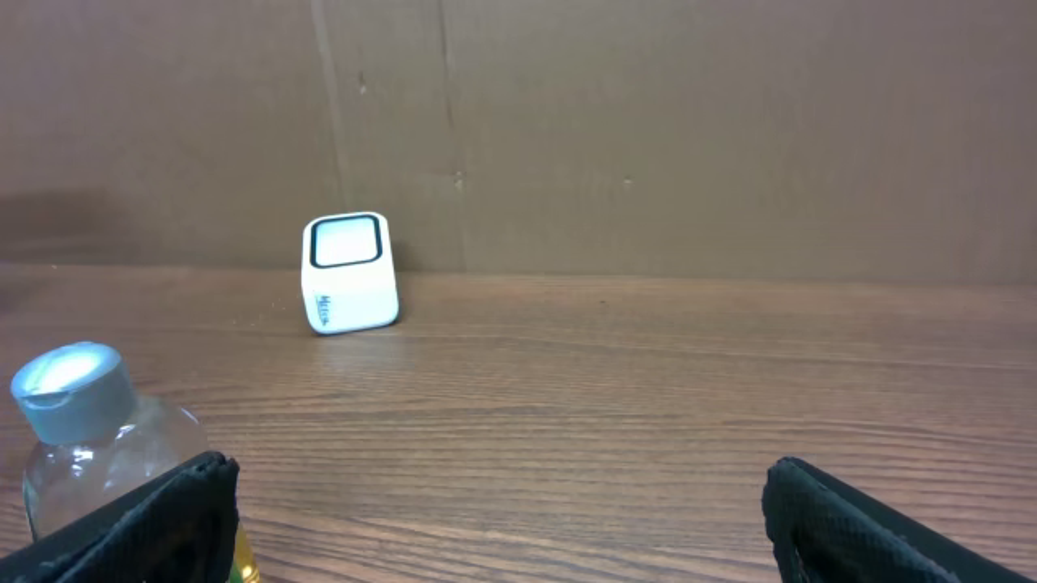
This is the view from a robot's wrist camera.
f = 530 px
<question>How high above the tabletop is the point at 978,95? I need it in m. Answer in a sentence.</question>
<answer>The point at 978,95 is 0.195 m above the tabletop.</answer>
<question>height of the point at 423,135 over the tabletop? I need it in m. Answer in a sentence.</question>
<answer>Relative to the tabletop, the height of the point at 423,135 is 0.167 m.</answer>
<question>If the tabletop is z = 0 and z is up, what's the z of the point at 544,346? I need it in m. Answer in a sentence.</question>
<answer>Measured up from the tabletop, the point at 544,346 is at 0.000 m.</answer>
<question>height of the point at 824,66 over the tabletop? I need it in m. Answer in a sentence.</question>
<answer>Relative to the tabletop, the height of the point at 824,66 is 0.225 m.</answer>
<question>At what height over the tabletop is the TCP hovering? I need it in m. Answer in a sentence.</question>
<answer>To bring its tips level with the tabletop, the hand must descend 0.186 m.</answer>
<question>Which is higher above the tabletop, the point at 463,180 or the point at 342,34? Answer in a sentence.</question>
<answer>The one that's higher is the point at 342,34.</answer>
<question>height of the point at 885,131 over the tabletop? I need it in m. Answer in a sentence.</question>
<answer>Measured up from the tabletop, the point at 885,131 is at 0.163 m.</answer>
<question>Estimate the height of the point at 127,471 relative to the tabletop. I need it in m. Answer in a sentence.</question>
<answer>Relative to the tabletop, the height of the point at 127,471 is 0.122 m.</answer>
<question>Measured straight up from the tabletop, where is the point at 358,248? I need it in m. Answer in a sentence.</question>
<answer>Relative to the tabletop, the height of the point at 358,248 is 0.073 m.</answer>
